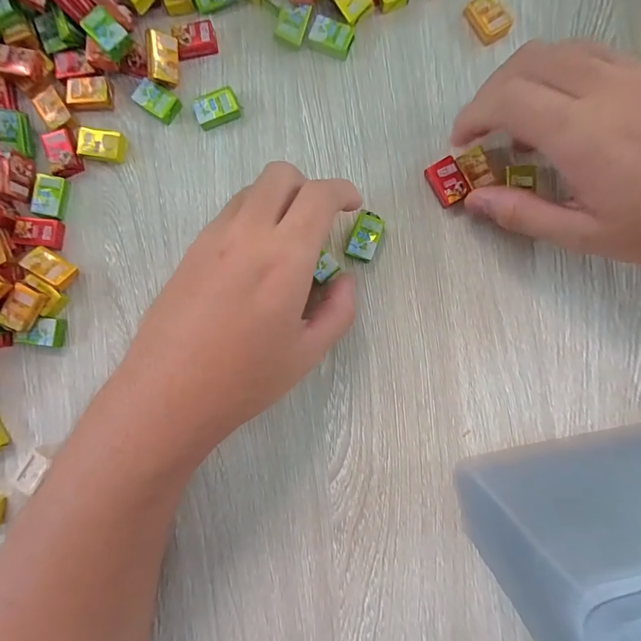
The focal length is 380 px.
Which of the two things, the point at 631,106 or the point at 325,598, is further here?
the point at 325,598

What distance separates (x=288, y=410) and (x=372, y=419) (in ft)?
0.17

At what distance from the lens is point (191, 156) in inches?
9.35

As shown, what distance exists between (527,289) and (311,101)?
0.573ft

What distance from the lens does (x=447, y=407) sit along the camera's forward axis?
0.22 metres

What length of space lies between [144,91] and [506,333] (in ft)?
0.86

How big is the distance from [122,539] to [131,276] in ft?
0.48

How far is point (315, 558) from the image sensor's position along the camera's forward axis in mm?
225

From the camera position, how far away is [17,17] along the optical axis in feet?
0.73

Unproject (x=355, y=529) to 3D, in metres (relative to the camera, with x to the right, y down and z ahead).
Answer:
(0.020, 0.123, 0.224)

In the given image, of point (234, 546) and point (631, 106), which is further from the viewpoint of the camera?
point (234, 546)

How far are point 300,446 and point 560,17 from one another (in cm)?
30.5

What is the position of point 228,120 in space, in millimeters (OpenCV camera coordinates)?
(-57, -124, 234)

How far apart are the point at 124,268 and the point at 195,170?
76mm

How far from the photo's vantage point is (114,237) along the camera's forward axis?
0.780 feet

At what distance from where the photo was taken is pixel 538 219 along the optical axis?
0.19 m

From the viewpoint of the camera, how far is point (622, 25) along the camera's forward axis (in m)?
0.23

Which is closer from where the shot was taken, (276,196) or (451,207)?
(276,196)

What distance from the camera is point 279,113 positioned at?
0.778ft

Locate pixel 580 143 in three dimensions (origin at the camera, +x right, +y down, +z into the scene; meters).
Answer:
(0.111, -0.075, 0.161)

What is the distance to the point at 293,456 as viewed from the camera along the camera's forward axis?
0.23m
